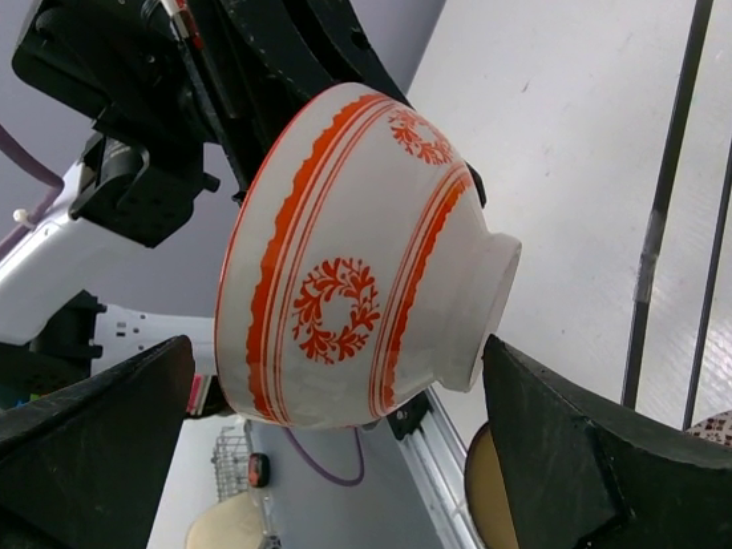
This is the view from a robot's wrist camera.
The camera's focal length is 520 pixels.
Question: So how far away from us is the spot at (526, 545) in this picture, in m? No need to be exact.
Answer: 0.11

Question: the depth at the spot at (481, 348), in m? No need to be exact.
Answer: 0.15

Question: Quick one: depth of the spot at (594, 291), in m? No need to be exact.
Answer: 0.41

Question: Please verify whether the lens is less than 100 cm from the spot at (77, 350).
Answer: yes

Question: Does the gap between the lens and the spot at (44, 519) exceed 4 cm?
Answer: yes

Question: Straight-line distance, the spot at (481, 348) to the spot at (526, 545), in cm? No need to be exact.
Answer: 5

